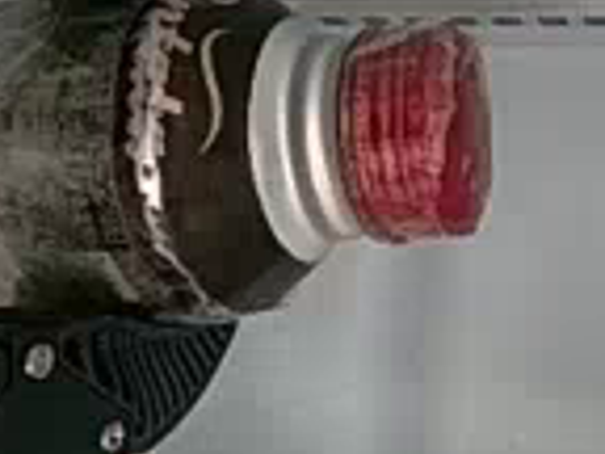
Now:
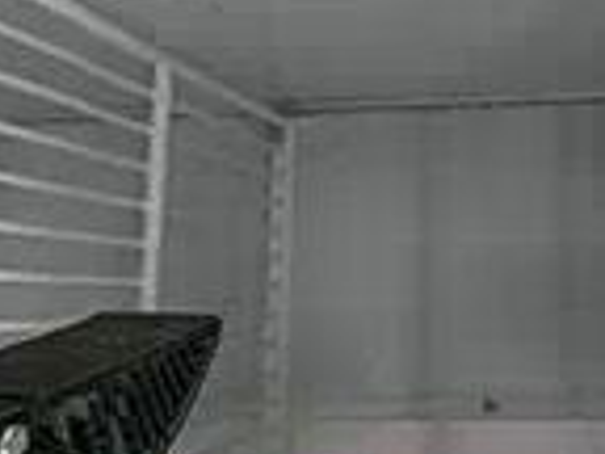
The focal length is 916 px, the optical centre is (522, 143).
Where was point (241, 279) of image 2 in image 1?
hidden
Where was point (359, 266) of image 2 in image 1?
[309, 316]
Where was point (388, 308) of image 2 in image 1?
[357, 398]
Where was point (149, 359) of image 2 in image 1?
on the gripper
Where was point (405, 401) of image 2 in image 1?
out of view
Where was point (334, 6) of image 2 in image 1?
out of view
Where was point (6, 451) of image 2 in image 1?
on the gripper
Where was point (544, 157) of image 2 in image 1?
out of view
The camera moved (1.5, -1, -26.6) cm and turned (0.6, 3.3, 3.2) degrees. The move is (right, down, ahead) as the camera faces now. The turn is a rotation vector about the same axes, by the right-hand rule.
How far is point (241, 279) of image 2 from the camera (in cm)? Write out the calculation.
In image 1: hidden, so can't triangulate
Depth ≈ 56.0 cm
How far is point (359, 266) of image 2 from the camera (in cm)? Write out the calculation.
In image 1: (309, 316)
Lens distortion: small
Without the rotation = (309, 316) rotated by (-0.6, -3.3, -3.2) degrees = (263, 342)
Shift in x = 263 − 359 = -96 px
Pixels from centre = 263 − 522 = -259 px
Depth = (focal length × move right − pixels from centre × move ahead) ÷ shift = (916 × 1.5 − (-259) × (-26.6)) ÷ (-96) = (1374 − 6889.4) ÷ (-96) = -5515.4 ÷ (-96) = 57.5 cm
